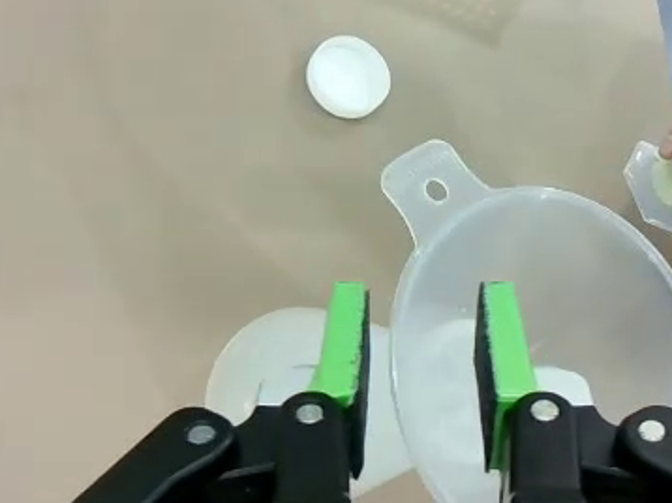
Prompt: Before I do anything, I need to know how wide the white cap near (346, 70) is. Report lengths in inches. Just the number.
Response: 2.1

